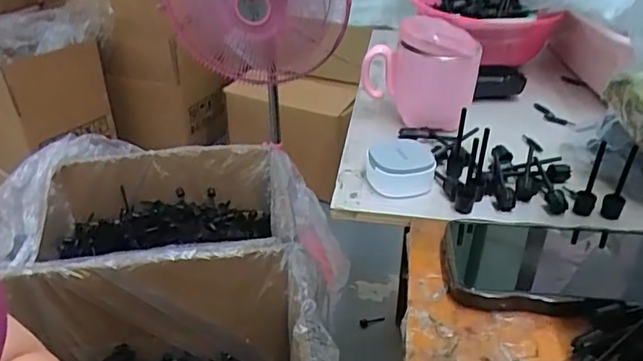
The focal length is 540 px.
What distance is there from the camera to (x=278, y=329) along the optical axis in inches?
33.07

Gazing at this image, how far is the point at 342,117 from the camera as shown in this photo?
146.8cm

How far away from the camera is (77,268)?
0.763m

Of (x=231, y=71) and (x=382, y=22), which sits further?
(x=382, y=22)

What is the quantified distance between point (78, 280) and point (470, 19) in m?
0.629

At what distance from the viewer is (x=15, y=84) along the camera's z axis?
1.690 metres

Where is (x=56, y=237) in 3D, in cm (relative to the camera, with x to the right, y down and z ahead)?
(-50.9, 11.0, 104.5)

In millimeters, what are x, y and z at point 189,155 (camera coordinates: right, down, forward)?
(-257, -50, 1061)

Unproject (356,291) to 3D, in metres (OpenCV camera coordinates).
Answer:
(0.086, 0.273, 1.344)

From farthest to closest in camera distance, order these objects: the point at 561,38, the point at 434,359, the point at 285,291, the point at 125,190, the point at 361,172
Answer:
the point at 125,190, the point at 285,291, the point at 561,38, the point at 361,172, the point at 434,359

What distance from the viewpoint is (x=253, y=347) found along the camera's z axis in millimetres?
848

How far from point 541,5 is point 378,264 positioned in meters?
0.863

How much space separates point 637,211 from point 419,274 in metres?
0.196

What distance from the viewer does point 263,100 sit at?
1553 mm

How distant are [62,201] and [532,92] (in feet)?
2.852

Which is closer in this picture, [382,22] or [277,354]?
[277,354]

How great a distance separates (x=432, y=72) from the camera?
520 mm

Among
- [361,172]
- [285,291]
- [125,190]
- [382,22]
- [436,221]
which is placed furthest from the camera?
[382,22]

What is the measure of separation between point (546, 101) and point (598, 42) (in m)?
0.111

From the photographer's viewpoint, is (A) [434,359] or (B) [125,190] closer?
(A) [434,359]

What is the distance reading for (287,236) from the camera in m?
0.830

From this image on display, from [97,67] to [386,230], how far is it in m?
1.040

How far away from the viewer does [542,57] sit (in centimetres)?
68.0
